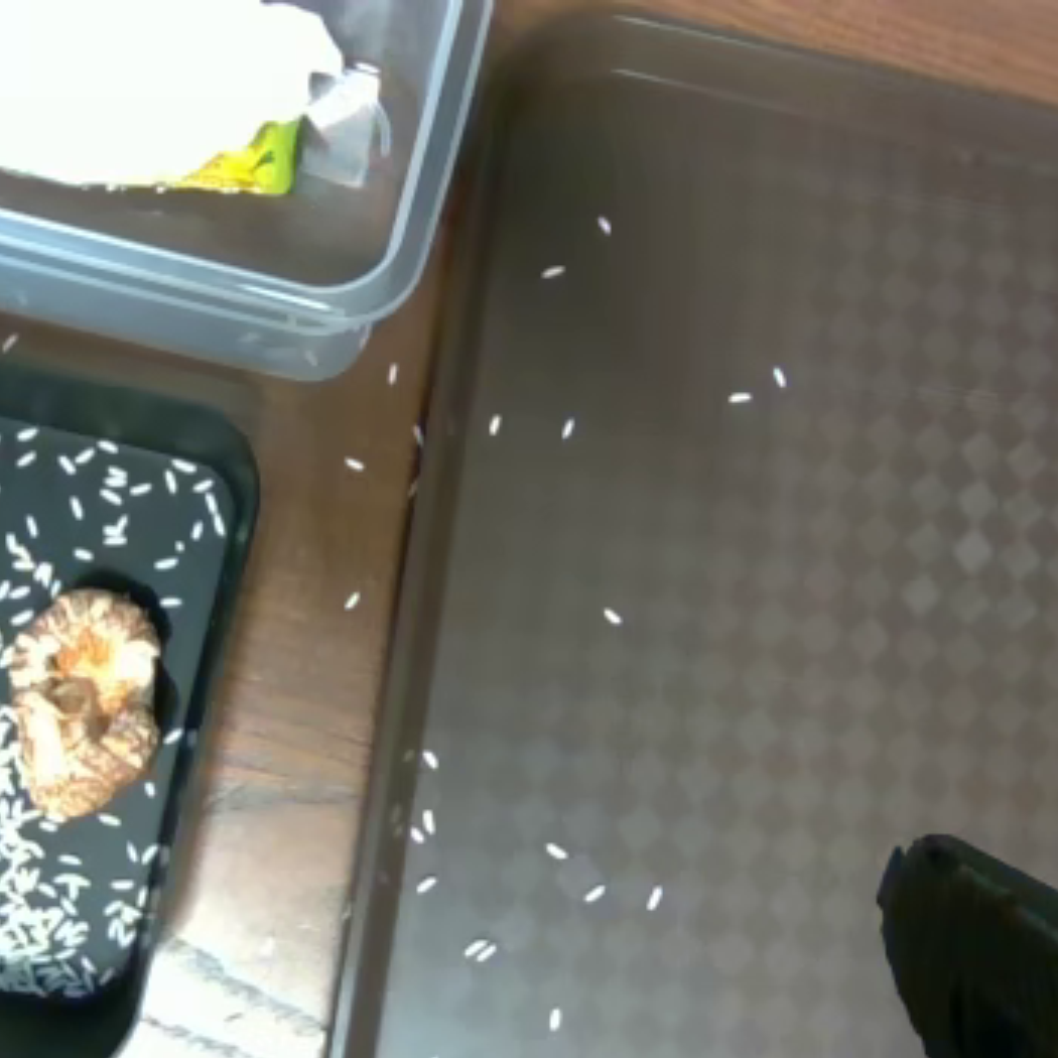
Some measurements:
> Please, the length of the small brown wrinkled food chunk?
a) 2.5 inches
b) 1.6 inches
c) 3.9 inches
a
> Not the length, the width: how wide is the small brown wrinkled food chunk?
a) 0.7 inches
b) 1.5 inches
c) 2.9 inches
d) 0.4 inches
b
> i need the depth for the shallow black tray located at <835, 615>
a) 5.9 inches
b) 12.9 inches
b
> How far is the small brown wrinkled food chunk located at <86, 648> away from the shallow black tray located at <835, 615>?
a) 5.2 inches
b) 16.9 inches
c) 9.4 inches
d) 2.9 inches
c
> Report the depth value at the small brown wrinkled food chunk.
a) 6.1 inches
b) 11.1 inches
b
